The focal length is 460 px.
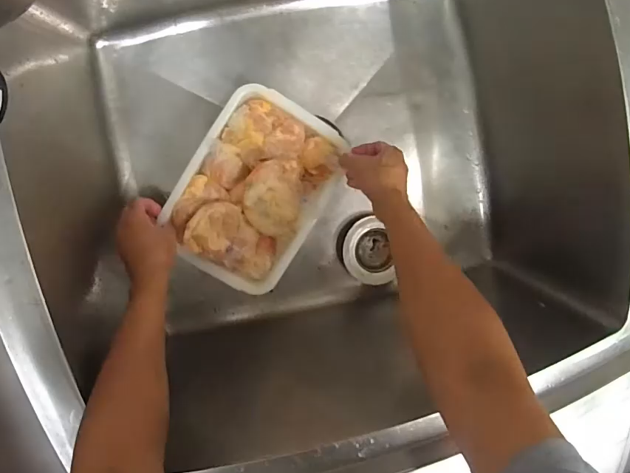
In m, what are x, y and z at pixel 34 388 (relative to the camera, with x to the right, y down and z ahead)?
(-0.261, 0.149, 0.354)

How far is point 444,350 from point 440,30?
21.86 inches

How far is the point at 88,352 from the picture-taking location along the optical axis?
39.7cm

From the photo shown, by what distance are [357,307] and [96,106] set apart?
21.72 inches

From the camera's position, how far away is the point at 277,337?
777 millimetres

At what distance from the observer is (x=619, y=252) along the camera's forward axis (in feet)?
1.54

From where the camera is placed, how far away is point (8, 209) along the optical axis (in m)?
0.32

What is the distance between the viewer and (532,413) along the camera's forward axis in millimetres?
294

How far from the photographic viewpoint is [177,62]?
645mm

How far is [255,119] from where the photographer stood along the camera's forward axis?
0.62m

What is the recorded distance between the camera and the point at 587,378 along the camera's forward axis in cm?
45.8

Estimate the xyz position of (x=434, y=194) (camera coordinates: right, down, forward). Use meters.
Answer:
(0.204, -0.070, 0.757)

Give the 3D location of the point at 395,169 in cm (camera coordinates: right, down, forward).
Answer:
(10.4, -8.6, 57.7)

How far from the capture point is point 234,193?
0.65m
